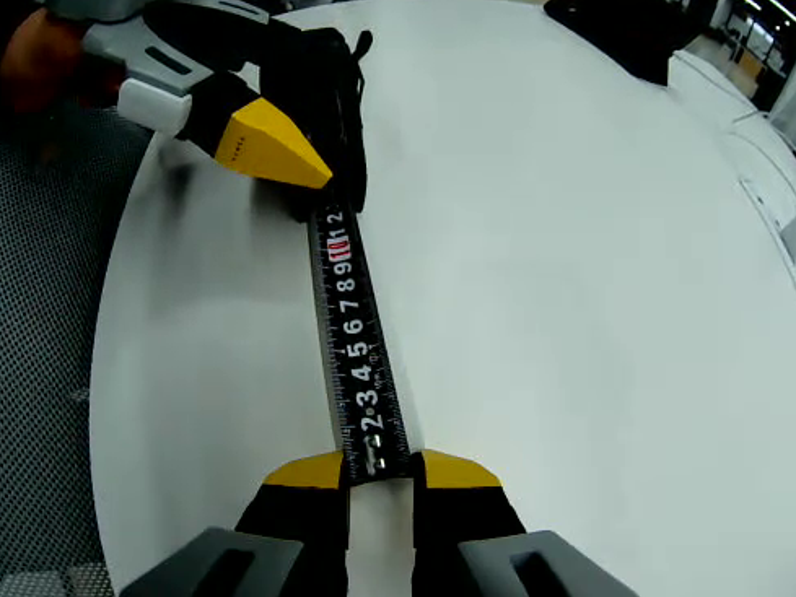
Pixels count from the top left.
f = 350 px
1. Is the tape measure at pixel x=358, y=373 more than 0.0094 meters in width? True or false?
true
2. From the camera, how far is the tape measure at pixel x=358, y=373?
approx. 117 millimeters
